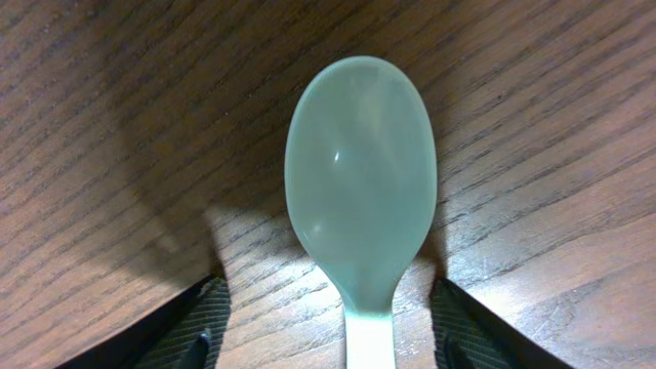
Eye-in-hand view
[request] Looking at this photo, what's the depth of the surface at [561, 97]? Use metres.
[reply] 0.071 metres
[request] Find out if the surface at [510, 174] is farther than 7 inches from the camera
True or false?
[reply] False
